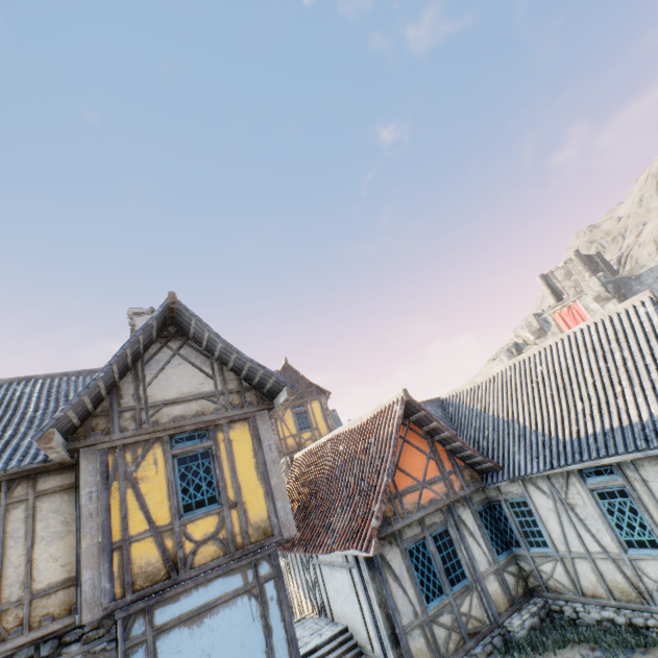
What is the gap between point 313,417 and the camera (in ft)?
71.8

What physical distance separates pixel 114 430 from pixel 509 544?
35.7 feet

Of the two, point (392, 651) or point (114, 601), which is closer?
point (114, 601)

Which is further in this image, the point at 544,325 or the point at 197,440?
the point at 544,325

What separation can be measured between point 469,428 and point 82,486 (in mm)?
10826

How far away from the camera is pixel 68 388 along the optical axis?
371 inches

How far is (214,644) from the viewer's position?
621 cm

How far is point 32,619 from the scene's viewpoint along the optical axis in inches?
240

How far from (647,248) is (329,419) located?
7479cm

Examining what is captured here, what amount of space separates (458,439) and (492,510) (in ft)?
9.11

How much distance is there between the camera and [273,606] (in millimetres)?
6855

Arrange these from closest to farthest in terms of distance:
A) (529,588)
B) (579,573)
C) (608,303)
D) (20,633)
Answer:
(20,633)
(579,573)
(529,588)
(608,303)

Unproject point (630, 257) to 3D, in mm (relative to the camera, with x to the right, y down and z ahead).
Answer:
(59524, -14056, 65695)

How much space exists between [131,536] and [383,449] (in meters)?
5.72

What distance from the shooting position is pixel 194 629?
20.4 feet

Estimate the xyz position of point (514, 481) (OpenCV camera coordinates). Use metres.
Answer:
(5.18, 4.28, 9.29)

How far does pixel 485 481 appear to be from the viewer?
9.58 m

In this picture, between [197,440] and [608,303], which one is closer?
[197,440]

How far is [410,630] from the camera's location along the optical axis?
7478mm

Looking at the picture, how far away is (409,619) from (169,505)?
597 cm

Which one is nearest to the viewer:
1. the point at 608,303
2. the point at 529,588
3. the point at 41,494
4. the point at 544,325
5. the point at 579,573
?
the point at 41,494

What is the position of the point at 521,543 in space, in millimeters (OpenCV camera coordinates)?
(5335, 5967, 9206)

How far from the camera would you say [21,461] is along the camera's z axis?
22.3ft
